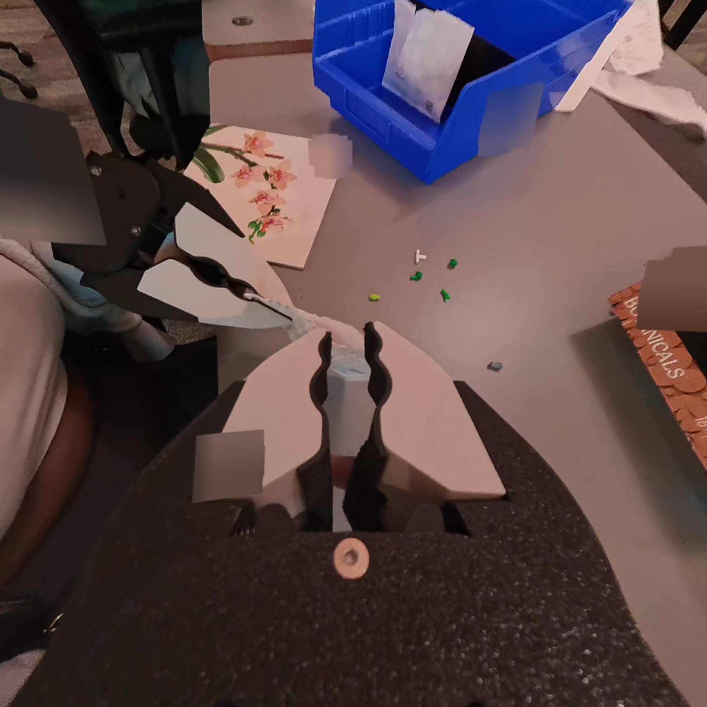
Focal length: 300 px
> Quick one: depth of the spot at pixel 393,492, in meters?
Depth: 0.073 meters.
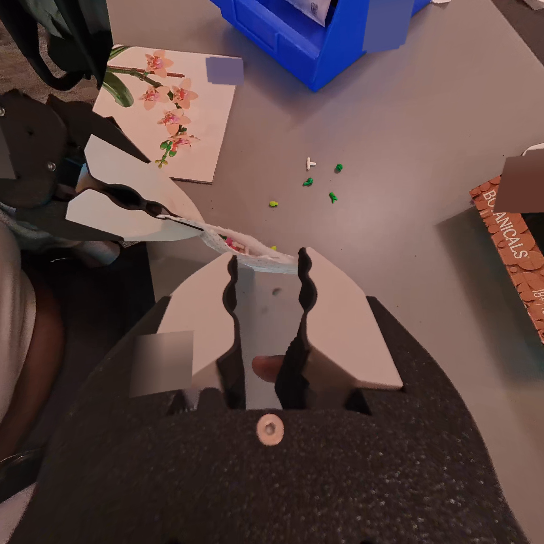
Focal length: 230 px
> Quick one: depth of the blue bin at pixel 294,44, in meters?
Depth: 0.254 meters.
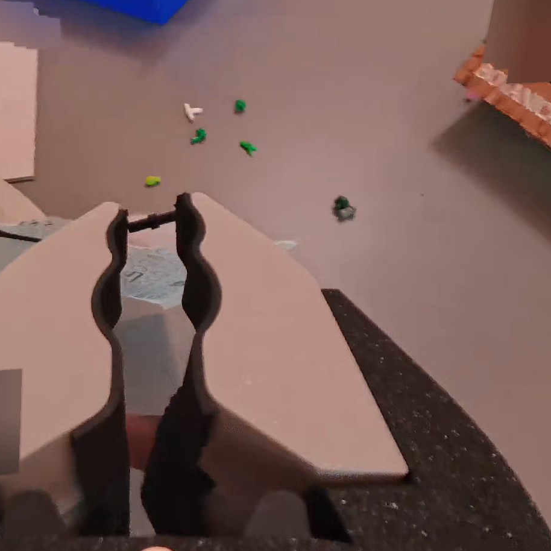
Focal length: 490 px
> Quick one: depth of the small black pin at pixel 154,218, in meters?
Depth: 0.147 meters.
